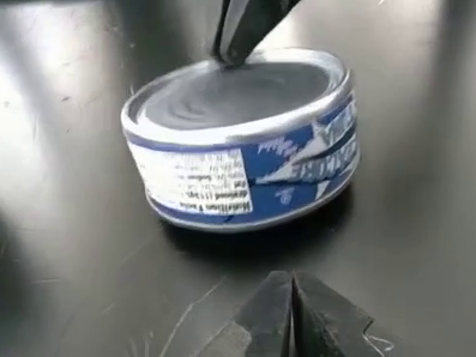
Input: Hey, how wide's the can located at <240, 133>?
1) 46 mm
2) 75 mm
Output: 2
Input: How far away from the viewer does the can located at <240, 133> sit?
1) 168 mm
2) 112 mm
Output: 2
